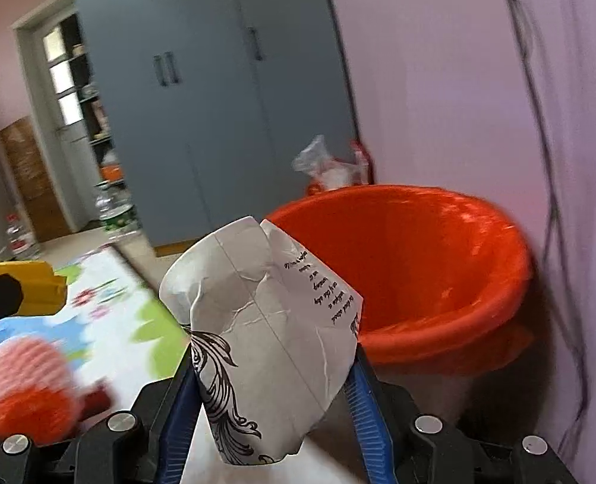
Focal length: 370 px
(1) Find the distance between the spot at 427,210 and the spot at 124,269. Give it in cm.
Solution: approximately 39.2 centimeters
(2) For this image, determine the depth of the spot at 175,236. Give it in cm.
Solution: approximately 192.9 centimeters
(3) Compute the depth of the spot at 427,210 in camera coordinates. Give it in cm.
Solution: approximately 39.8 centimeters
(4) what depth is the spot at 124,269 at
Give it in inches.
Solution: approximately 17.9 inches
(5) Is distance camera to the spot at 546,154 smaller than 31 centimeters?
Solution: yep
